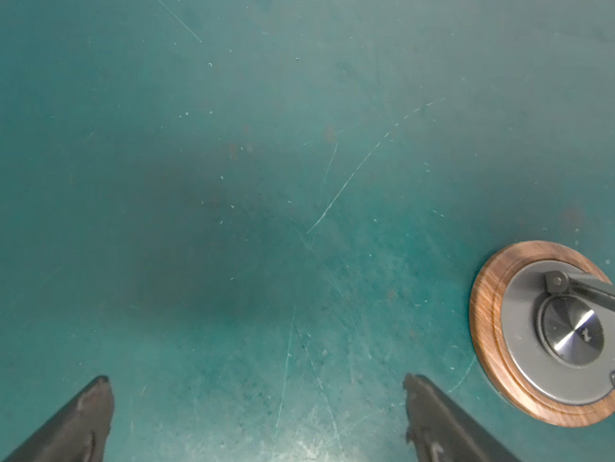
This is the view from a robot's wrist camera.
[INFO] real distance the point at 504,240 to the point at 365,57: 14 cm
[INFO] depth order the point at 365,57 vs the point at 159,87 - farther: the point at 365,57
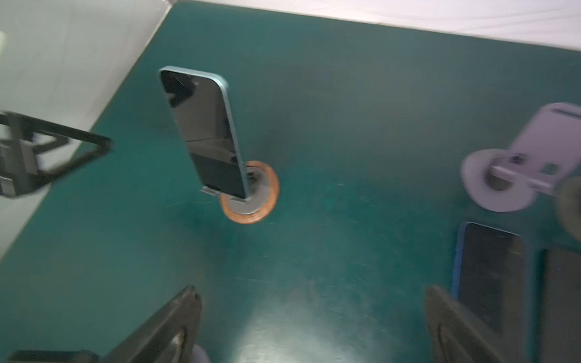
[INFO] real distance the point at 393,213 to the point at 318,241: 11 cm
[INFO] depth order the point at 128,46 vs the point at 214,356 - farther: the point at 128,46
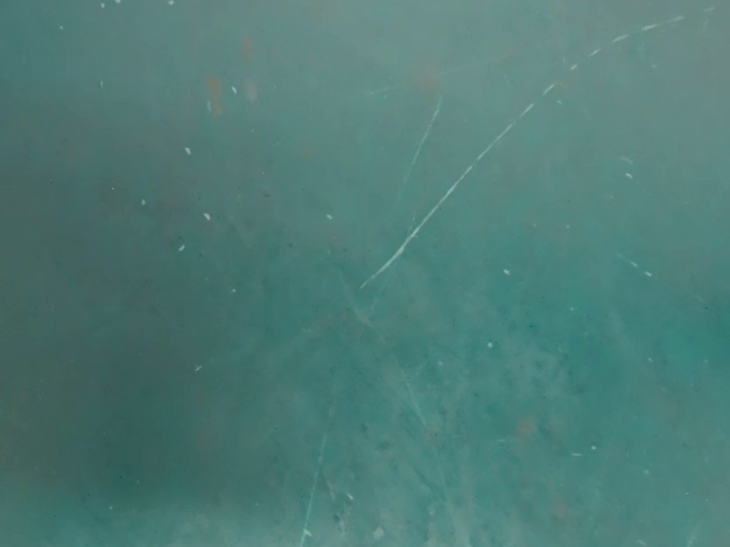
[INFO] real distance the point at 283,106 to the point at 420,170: 4 cm
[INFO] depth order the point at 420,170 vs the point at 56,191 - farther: the point at 420,170
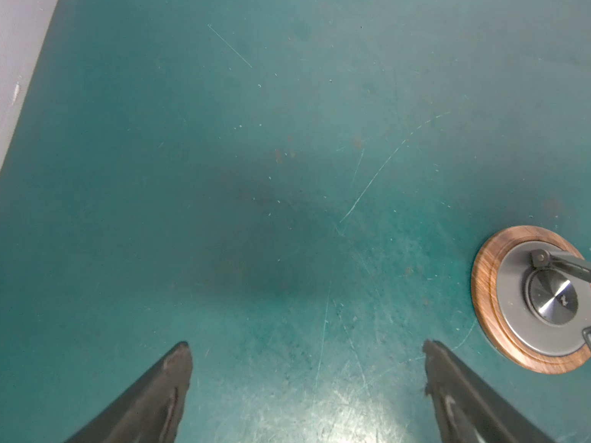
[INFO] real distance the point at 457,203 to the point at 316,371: 15 cm
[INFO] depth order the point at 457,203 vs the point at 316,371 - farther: the point at 457,203
